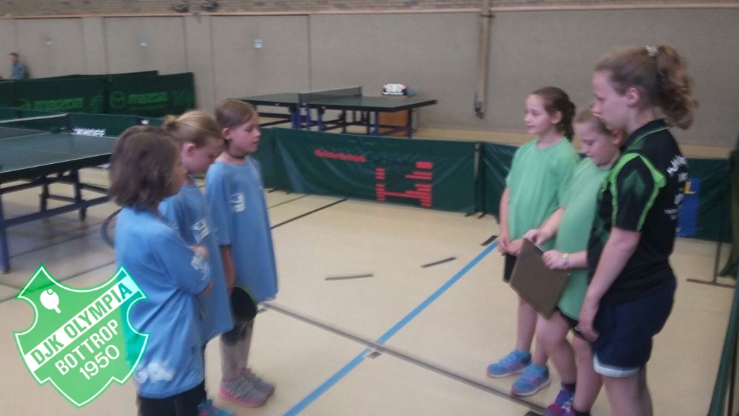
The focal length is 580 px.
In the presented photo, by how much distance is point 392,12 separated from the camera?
11297 mm

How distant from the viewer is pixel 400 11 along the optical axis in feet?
36.8

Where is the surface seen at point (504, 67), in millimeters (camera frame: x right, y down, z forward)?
(2444, -2535, 10391)

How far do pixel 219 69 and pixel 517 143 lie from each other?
24.3 ft

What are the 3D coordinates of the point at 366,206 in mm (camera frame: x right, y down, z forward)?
(-39, -22, 6945)

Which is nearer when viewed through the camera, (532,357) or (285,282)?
(532,357)

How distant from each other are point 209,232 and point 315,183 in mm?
5189

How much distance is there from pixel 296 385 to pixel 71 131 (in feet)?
19.9

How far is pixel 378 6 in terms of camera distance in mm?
11508

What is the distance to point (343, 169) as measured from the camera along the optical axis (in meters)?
7.16

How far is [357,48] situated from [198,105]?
4.79 m

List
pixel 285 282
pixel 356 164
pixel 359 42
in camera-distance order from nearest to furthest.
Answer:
pixel 285 282, pixel 356 164, pixel 359 42

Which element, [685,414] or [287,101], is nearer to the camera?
[685,414]

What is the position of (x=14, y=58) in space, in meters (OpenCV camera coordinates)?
(-10.03, -4.23, 16.23)

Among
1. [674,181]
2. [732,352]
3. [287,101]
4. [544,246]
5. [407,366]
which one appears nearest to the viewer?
[674,181]

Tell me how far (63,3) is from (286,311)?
15.5 metres

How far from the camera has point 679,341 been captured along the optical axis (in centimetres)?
360

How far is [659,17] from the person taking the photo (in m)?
9.05

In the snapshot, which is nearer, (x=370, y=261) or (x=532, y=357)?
(x=532, y=357)

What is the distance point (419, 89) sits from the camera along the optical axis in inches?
446

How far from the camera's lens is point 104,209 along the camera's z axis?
6.96 metres

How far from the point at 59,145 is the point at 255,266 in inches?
179

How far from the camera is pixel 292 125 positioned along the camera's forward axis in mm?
9945
